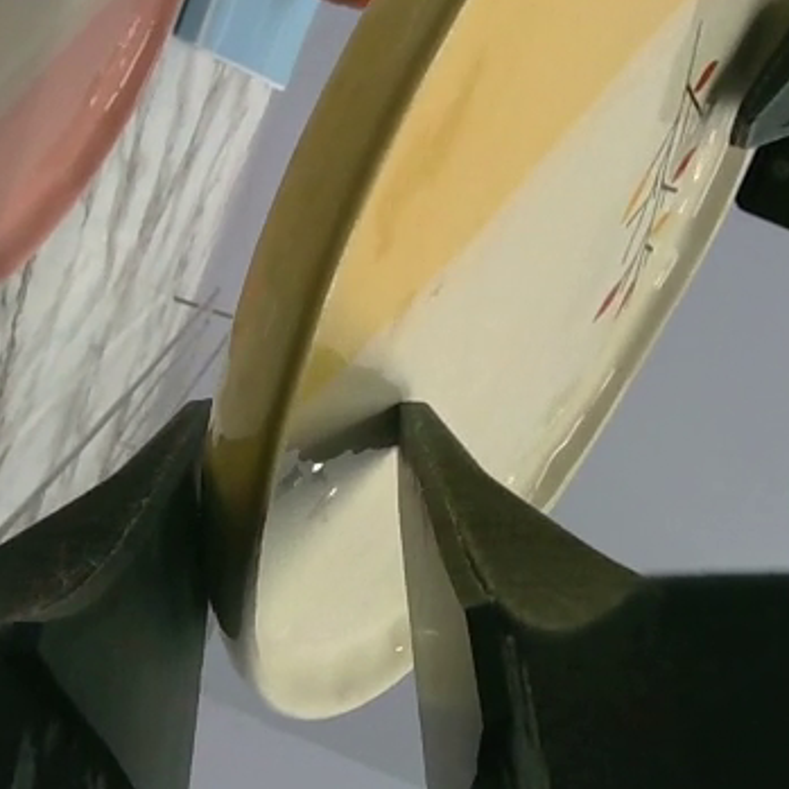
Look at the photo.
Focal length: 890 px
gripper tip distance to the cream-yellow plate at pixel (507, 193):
5.0 centimeters
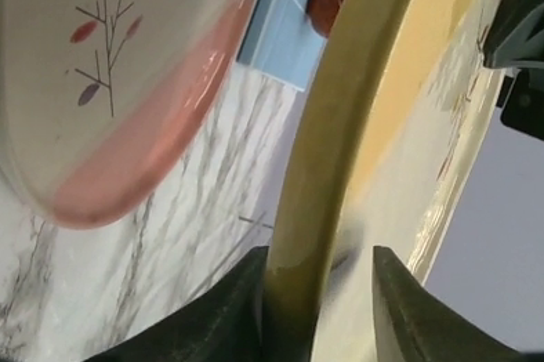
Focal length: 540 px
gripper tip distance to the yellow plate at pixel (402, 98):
5.3 centimeters
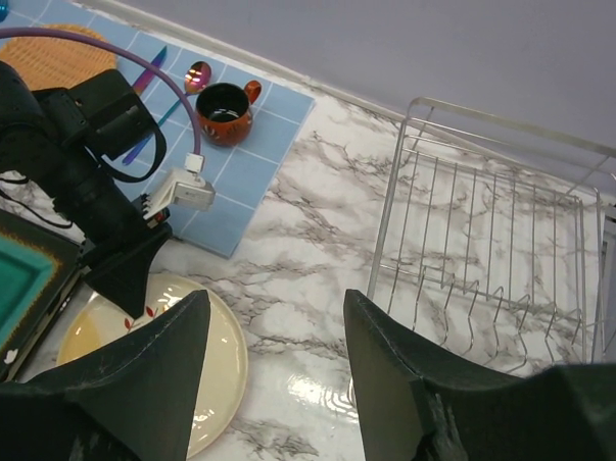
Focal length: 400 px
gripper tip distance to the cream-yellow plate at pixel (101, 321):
39.8 centimeters
